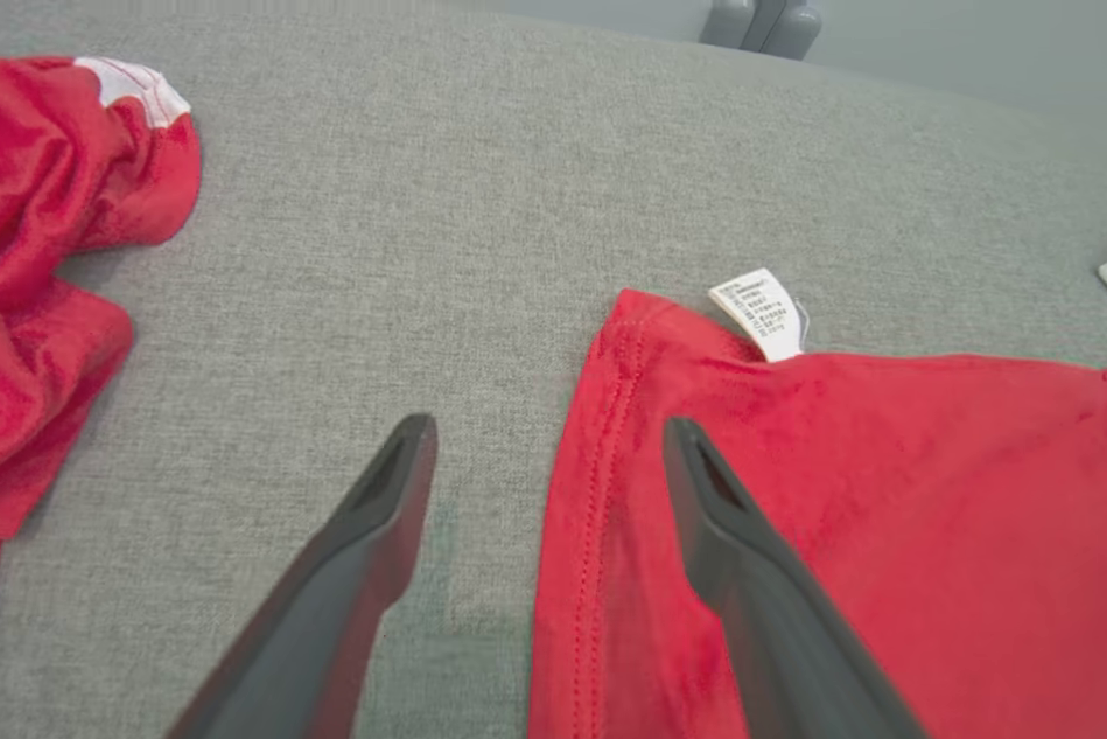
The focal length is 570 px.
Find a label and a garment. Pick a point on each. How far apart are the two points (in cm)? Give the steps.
Label: pixel (752, 299), depth ≈ 18.5 cm
Garment: pixel (1017, 503), depth ≈ 18.2 cm
Offset in the image plane ≈ 11.1 cm
Depth offset = 18.5 - 18.2 = 0.3 cm
Distance = sqrt(offset in the image plane^2 + depth offset^2) = sqrt(11.1^2 + 0.3^2) = 11.1 cm
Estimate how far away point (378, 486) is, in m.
0.089
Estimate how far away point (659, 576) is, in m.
0.154
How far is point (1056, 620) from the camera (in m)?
0.169
